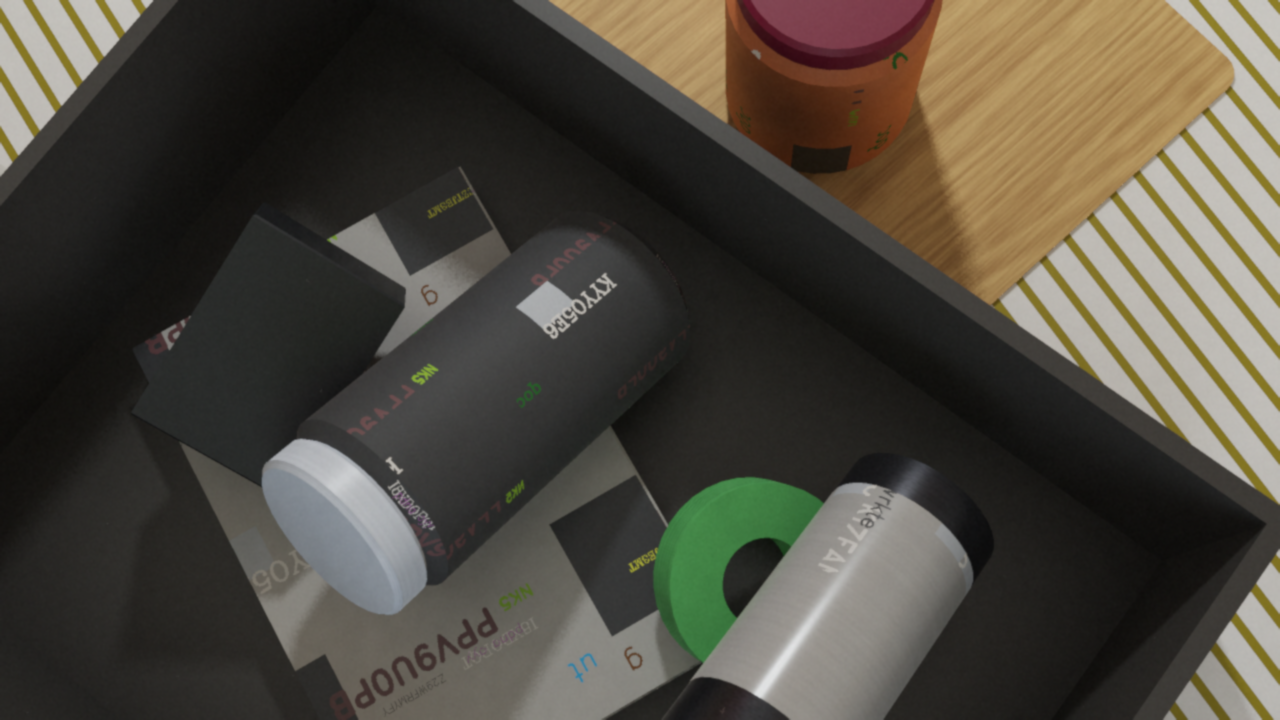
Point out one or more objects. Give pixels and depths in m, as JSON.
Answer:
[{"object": "box", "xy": [269, 344], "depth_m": 0.543}]

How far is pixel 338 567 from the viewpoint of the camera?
51.8 cm

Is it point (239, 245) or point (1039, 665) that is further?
point (1039, 665)

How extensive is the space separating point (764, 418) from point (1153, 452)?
0.17m

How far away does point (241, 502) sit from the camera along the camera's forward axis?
587 mm

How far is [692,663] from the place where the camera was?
0.56 m

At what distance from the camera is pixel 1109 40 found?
0.64 meters

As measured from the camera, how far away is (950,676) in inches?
22.81

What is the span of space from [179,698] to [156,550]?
5.8cm

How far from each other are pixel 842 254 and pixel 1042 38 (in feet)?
0.58

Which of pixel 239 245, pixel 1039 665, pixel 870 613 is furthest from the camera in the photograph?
pixel 1039 665

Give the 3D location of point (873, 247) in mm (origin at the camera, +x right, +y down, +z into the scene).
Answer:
(75, -36, 496)

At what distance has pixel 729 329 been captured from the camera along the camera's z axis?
61.3 centimetres

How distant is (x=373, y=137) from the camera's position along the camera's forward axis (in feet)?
2.10

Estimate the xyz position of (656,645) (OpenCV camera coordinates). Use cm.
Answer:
(0.6, 10.4, 56.7)

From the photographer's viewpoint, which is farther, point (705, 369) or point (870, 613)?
point (705, 369)

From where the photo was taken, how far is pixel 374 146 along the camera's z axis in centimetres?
63.9

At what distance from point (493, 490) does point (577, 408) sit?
0.04m
